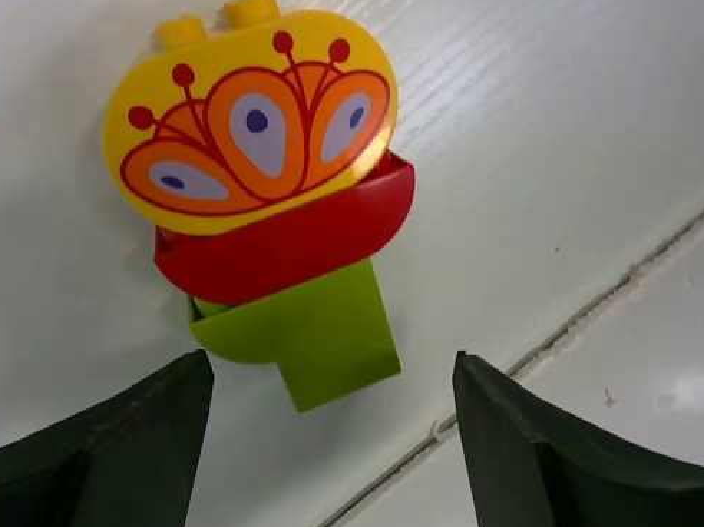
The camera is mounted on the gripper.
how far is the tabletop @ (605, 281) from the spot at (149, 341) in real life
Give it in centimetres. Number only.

16.1

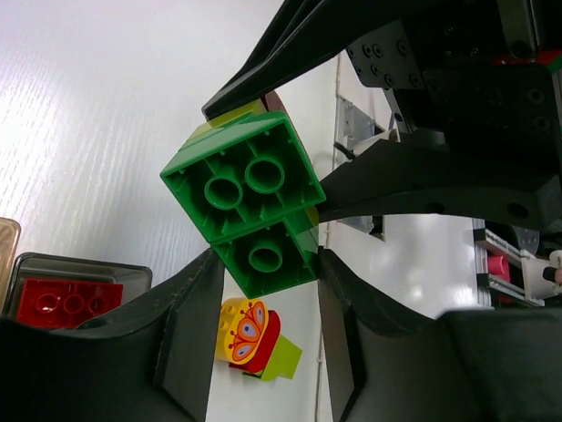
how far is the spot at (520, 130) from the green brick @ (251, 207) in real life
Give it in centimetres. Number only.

10.0

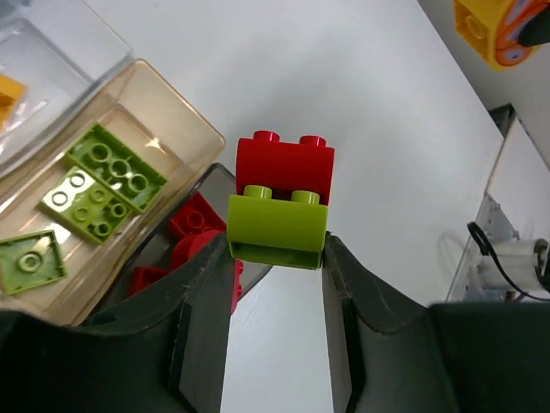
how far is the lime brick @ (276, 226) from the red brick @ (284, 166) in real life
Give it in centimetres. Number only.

2.0

